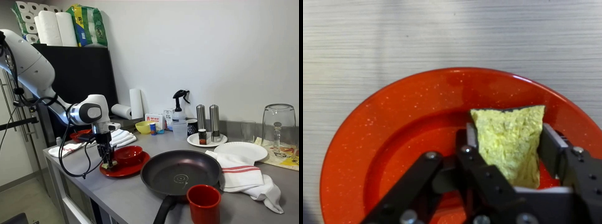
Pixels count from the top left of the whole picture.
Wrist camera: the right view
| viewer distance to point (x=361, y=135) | 18.1 cm |
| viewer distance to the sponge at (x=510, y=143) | 15.1 cm |
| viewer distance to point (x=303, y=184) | 23.7 cm |
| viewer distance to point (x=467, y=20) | 17.2 cm |
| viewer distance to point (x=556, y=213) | 8.5 cm |
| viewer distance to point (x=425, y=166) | 11.1 cm |
